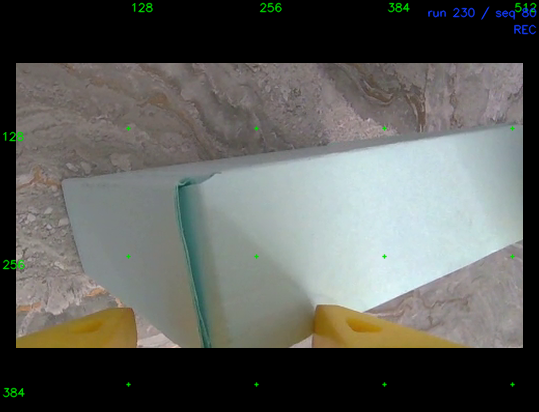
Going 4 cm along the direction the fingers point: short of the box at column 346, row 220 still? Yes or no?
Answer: no
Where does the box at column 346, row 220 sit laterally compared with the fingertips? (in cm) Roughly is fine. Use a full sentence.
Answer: Measured sideways from the fingers, the position of the box at column 346, row 220 is 3 cm to the right.
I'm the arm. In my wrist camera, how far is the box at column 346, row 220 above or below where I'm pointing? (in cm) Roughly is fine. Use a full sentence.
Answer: The end-effector-frame vertical offset from the gripper line to the box at column 346, row 220 comes out to 2 cm up.
